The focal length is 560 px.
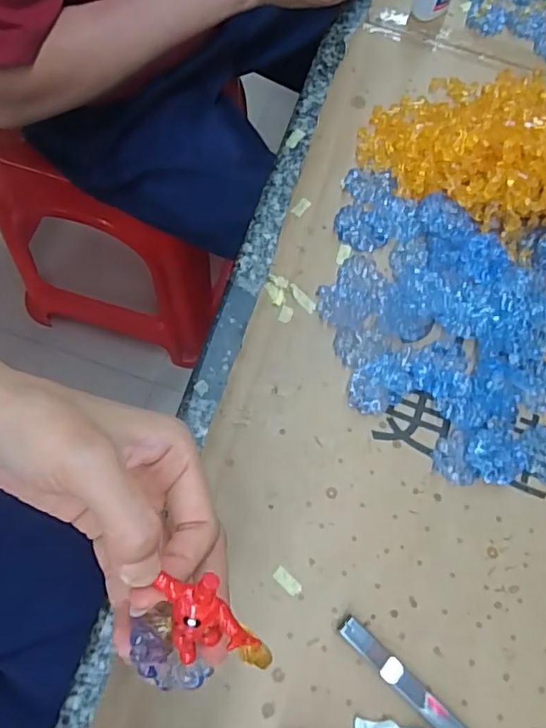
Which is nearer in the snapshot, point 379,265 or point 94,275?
point 379,265

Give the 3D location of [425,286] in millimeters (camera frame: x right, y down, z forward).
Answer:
(98, -52, 367)

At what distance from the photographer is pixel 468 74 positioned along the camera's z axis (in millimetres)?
439

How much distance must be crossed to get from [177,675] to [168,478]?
0.243 feet

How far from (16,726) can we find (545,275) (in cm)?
47.3

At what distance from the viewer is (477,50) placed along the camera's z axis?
451 millimetres

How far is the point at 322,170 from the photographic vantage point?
40.6 cm

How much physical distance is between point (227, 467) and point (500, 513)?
16.6 centimetres

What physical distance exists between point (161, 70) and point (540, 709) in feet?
1.85

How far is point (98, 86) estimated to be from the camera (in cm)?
41.3

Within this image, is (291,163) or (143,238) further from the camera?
(143,238)

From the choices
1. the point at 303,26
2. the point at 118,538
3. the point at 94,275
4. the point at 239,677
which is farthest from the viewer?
the point at 94,275

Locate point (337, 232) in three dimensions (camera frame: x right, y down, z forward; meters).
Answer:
(0.044, -0.093, 0.391)

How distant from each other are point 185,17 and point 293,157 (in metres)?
0.13

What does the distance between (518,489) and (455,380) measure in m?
0.07

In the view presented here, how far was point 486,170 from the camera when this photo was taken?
1.261 feet

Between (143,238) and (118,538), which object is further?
(143,238)

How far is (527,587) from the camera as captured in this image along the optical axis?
0.34 m

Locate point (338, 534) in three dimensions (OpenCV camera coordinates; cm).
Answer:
(3.7, 9.8, 33.5)

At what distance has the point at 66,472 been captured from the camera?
0.19 metres

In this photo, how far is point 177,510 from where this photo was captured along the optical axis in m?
0.23

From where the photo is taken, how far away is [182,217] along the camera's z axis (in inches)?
22.26

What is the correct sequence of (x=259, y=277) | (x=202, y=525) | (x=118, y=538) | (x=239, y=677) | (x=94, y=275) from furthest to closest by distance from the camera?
(x=94, y=275) → (x=259, y=277) → (x=239, y=677) → (x=202, y=525) → (x=118, y=538)
